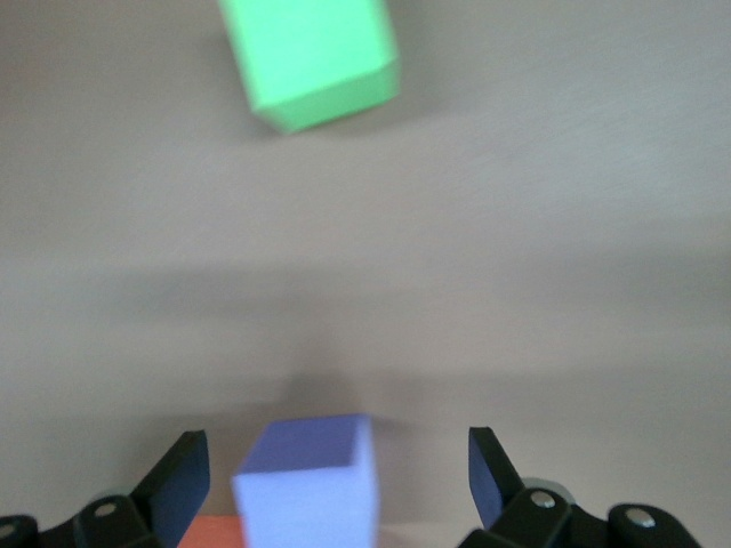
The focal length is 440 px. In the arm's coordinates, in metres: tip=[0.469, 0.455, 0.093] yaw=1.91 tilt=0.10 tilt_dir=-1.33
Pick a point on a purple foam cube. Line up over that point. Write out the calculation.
Purple foam cube: at (305, 484)
Going straight down, the gripper lands at: (364, 360)
Error right in the image ≈ -0.023 m
Error up in the image ≈ -0.043 m
Image right, in the arm's axes = (cos(yaw), sin(yaw)) = (cos(1.91), sin(1.91)) = (-0.333, 0.943)
Image up, in the arm's axes = (-sin(yaw), cos(yaw)) = (-0.943, -0.333)
Move = error right × image right + error up × image up = -0.023 × (-0.333, 0.943) + (-0.043) × (-0.943, -0.333) = (0.048, -0.007) m
Target = tip + move = (0.469, 0.455) + (0.048, -0.007) = (0.517, 0.448) m
Distance to move = √(0.048² + (-0.007)²) = 0.049 m
Lined up before moving (within 0.02 m)? 0.049 ≥ 0.02, so no
